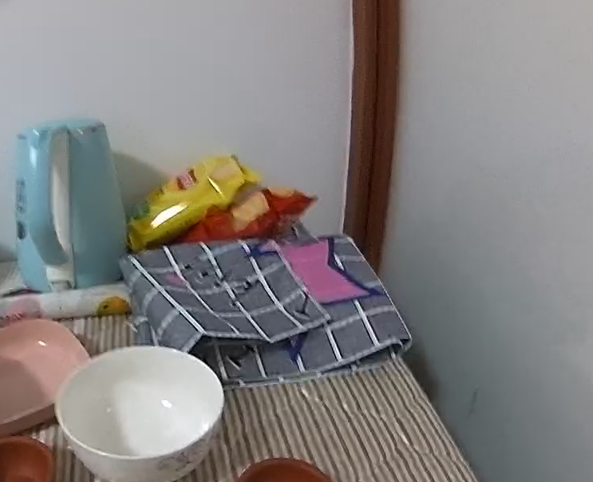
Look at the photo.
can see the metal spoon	0.
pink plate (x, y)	x=28, y=373
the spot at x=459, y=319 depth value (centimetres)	59.8
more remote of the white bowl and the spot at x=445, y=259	spot at x=445, y=259
